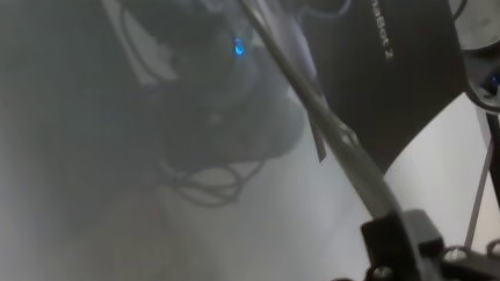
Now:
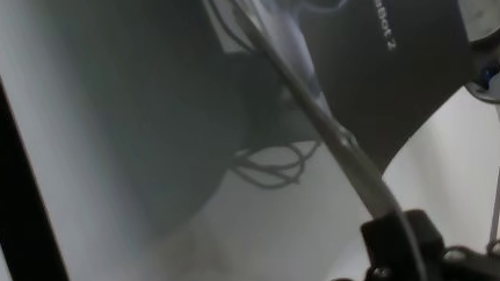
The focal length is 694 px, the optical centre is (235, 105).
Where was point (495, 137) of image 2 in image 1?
[478, 149]
